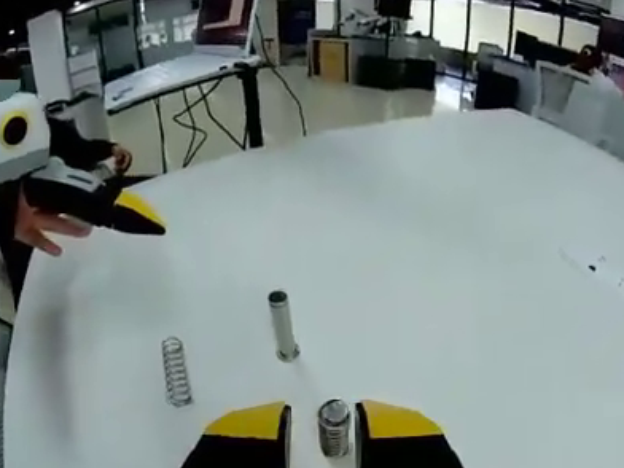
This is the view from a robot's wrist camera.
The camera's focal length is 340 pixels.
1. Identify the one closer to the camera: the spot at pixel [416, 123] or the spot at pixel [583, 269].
The spot at pixel [583, 269]
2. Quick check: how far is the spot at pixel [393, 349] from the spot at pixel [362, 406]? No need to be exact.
Around 0.14 meters
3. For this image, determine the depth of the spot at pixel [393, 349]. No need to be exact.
Around 0.23 meters
